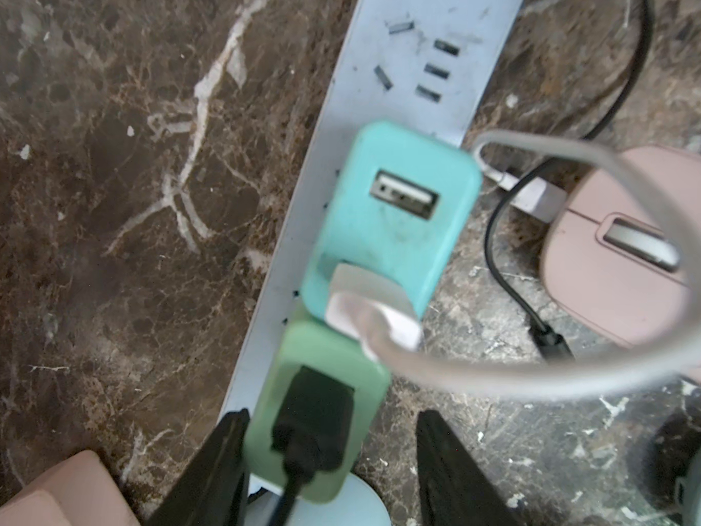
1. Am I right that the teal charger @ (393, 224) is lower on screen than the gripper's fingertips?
No.
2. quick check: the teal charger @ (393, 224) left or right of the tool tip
For the teal charger @ (393, 224), it's right.
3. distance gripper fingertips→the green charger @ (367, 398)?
About 0.031 m from the green charger @ (367, 398).
